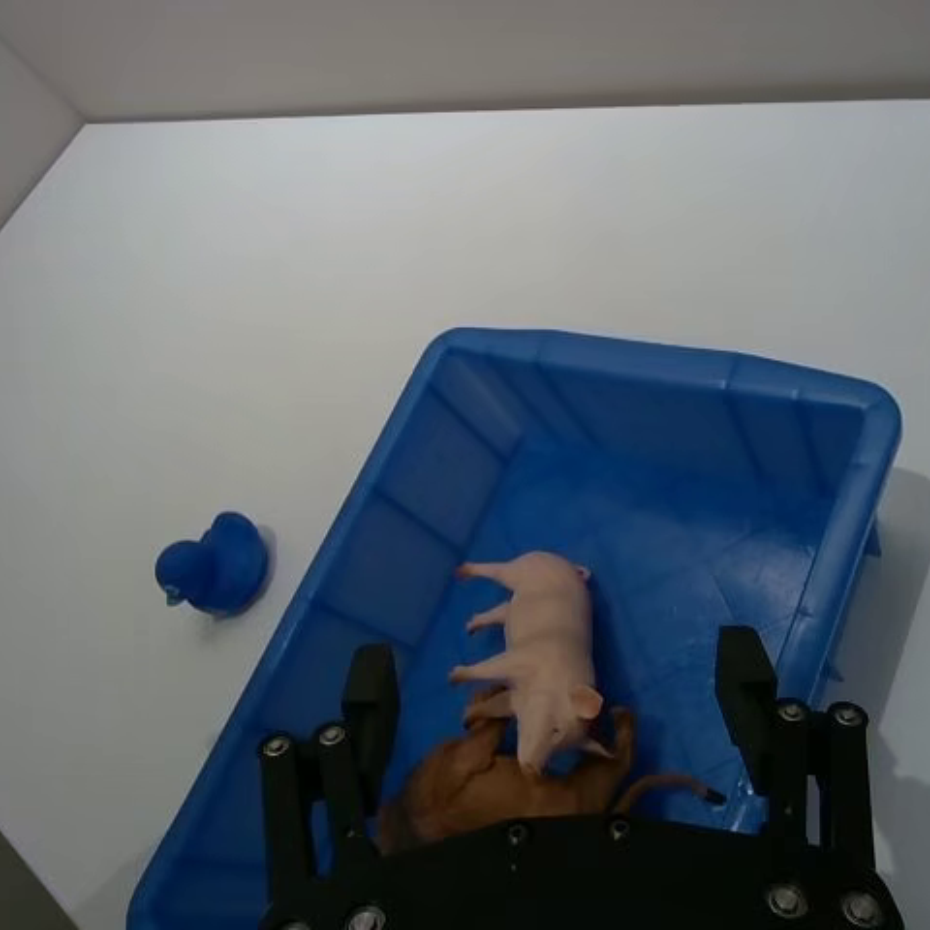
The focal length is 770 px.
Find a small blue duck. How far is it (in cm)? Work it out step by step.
Pixel: (214, 566)
Endpoints: (198, 541), (241, 612)
Apparent span = sqrt((241 - 198)^2 + (612 - 541)^2) = 83 px
Real span ≈ 4.2 cm
Depth = focal length * real span / apparent span = 770 * 4.2 / 83 = 39.0 cm
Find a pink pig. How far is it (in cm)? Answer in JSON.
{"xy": [541, 650], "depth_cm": 25.2}
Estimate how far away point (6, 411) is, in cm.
59.9
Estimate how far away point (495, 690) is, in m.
0.270
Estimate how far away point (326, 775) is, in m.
0.137
